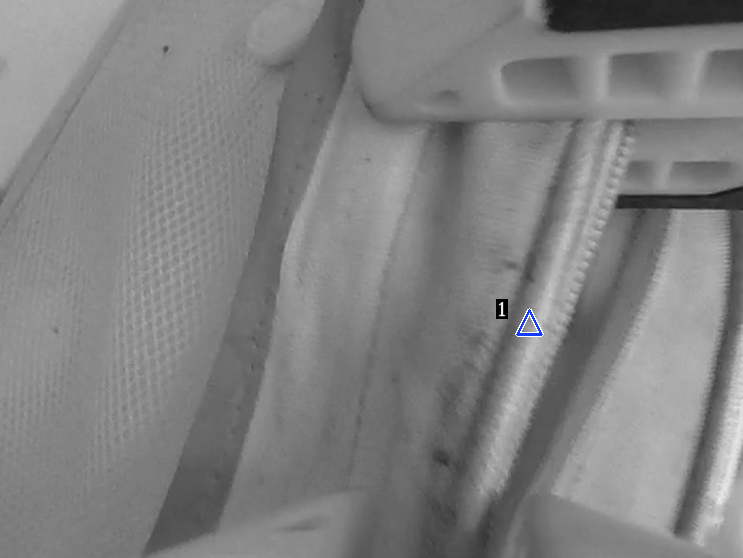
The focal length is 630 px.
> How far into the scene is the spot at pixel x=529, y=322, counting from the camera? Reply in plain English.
As far as I can tell, the spot at pixel x=529, y=322 is 8.7 centimeters from the camera.
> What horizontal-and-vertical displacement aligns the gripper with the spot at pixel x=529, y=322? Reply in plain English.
In its own frame, the gripper should go toward the spot at pixel x=529, y=322 by 1.0 centimeters right and 2.9 centimeters up.
